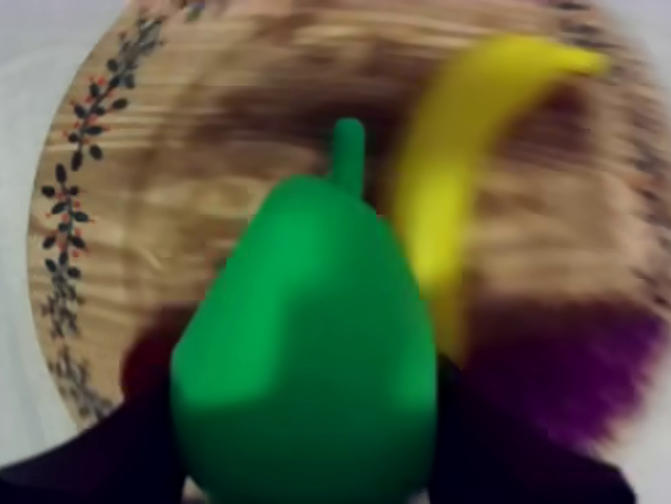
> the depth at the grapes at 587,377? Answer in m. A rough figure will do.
From where the picture was taken, the grapes at 587,377 is about 0.17 m away.
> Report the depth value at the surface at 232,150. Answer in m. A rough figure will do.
From the lens, the surface at 232,150 is about 0.21 m away.
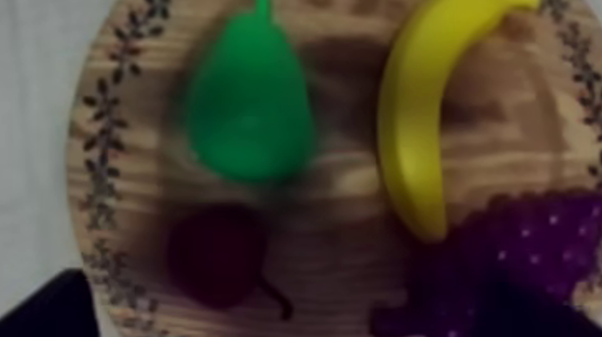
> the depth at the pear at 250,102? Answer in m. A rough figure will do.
From where the picture was taken, the pear at 250,102 is about 0.28 m away.
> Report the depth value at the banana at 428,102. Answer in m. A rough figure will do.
From the lens, the banana at 428,102 is about 0.30 m away.
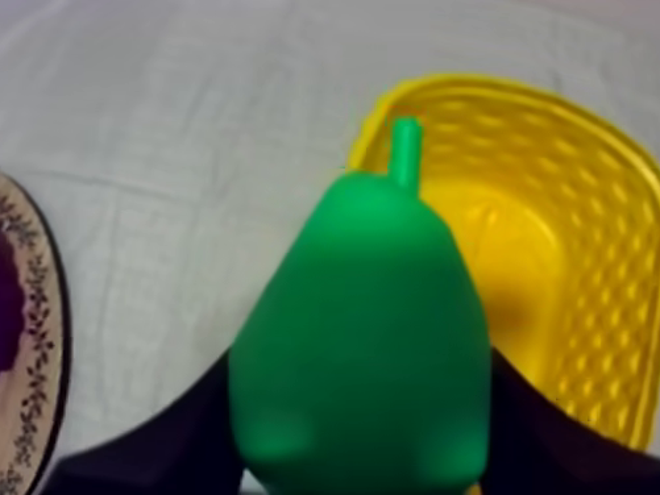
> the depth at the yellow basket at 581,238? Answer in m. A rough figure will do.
From where the picture was taken, the yellow basket at 581,238 is about 0.30 m away.
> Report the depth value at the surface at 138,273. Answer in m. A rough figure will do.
From the lens, the surface at 138,273 is about 0.33 m away.
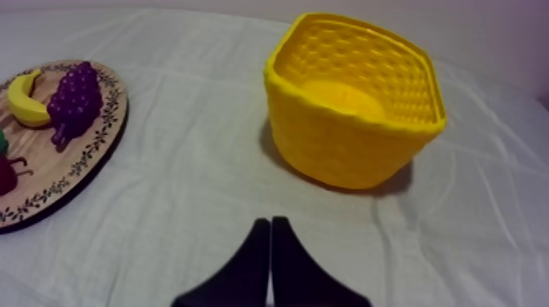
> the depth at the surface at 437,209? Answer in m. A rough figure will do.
From where the picture was taken, the surface at 437,209 is about 0.33 m away.
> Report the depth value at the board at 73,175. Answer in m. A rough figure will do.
From the lens, the board at 73,175 is about 0.27 m away.
